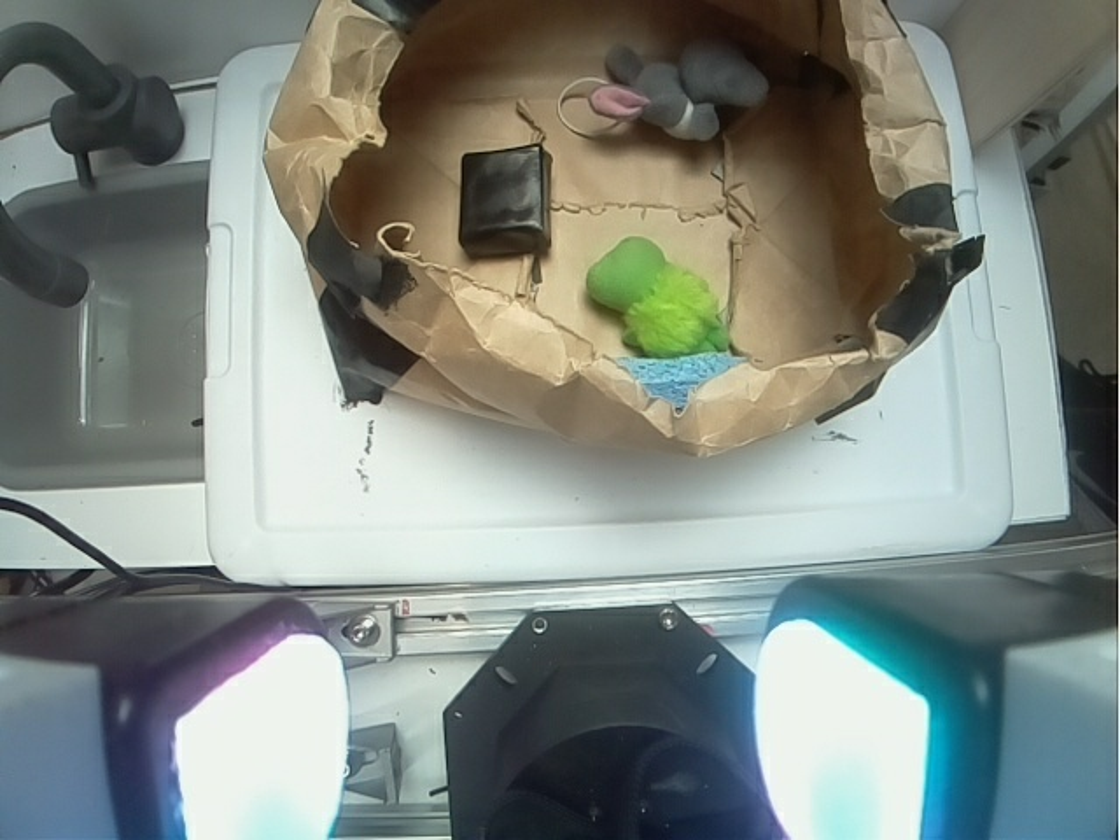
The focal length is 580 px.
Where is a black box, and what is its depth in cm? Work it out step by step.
Location: (506, 195)
Endpoints: (504, 149), (504, 256)
Apparent size = 256 − 149 = 107 px
Actual size ≈ 5.0 cm
Depth = focal length × actual size / apparent size = 580 × 5.0 / 107 = 27.1 cm
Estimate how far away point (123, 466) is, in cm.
30.1
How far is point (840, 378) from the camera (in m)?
0.186
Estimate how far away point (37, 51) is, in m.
0.240
